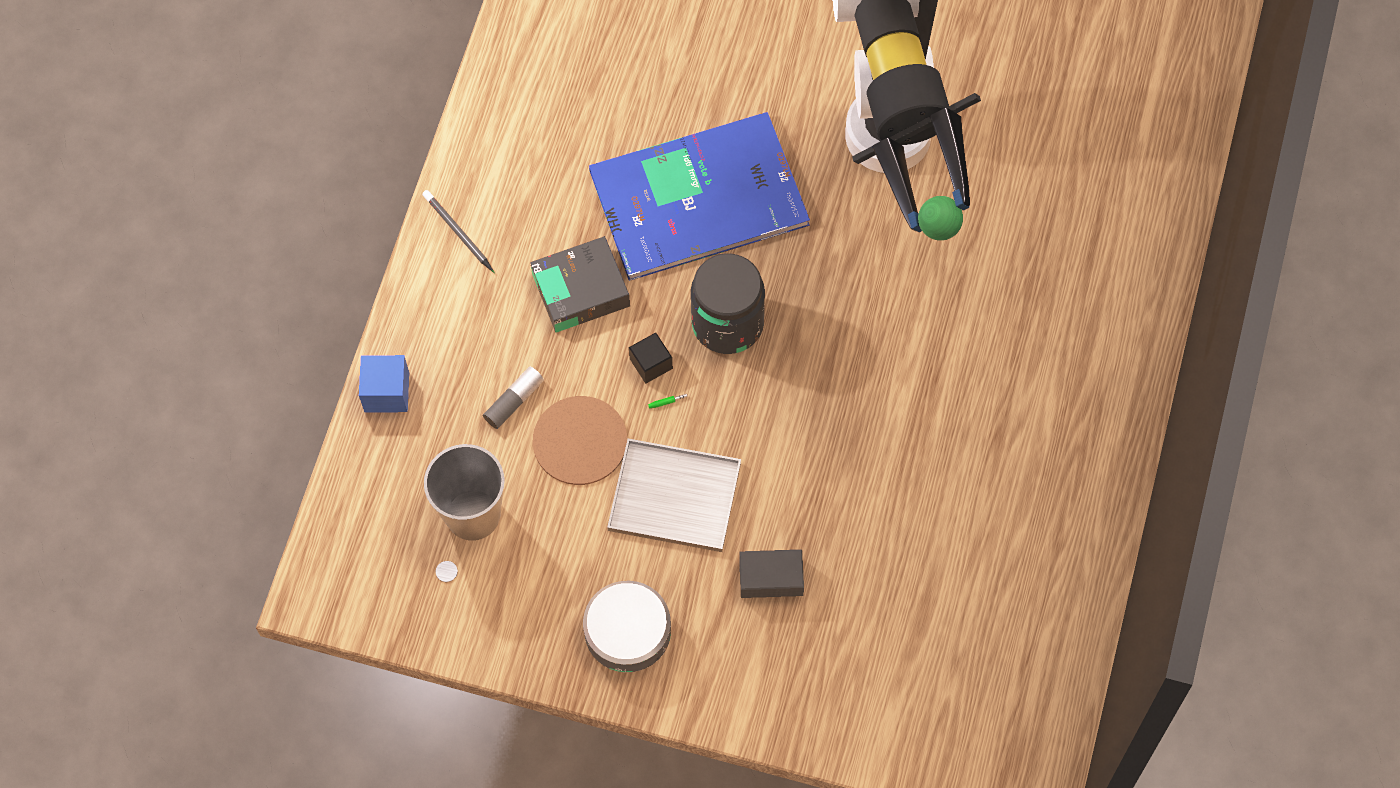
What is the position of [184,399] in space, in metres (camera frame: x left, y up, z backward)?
(0.659, -0.007, -3.289)

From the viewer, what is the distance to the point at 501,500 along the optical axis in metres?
2.51

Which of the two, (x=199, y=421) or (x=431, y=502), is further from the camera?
(x=199, y=421)

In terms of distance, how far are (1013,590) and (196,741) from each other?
1109 millimetres

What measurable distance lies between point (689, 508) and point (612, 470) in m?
0.09

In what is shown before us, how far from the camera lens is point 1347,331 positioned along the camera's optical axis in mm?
3307

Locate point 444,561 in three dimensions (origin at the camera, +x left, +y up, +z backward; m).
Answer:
(0.253, -0.166, -2.552)

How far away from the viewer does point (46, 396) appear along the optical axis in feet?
10.80

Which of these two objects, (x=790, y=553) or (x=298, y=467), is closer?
(x=790, y=553)

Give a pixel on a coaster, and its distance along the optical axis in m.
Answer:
[579,440], 2.598 m

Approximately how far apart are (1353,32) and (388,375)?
156.6 centimetres

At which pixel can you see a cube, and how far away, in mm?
(650,358), 2601 mm

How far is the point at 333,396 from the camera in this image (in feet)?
10.79

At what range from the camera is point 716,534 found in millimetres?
2558

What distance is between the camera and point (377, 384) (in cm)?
258.1

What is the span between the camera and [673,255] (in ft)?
8.75

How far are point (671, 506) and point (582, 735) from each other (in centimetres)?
62.9

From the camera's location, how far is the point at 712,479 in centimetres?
258.1
